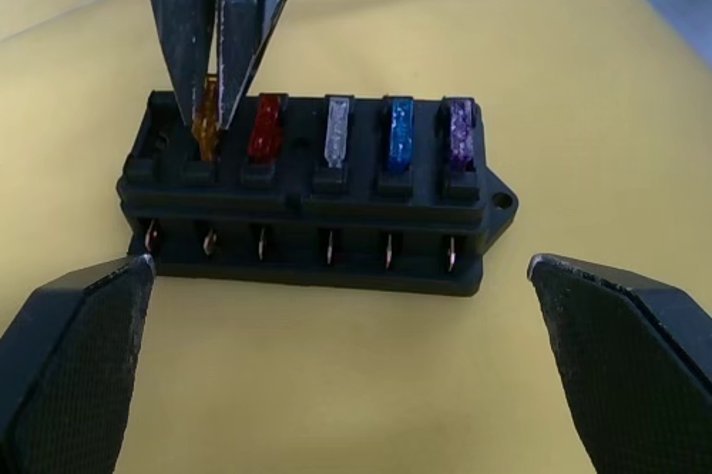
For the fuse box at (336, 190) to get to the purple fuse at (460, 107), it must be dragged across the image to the right.
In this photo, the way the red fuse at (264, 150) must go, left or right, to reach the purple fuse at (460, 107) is right.
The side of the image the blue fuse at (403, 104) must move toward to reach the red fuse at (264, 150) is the left.
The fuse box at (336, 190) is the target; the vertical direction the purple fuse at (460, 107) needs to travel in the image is down.
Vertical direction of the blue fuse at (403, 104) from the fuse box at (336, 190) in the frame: up
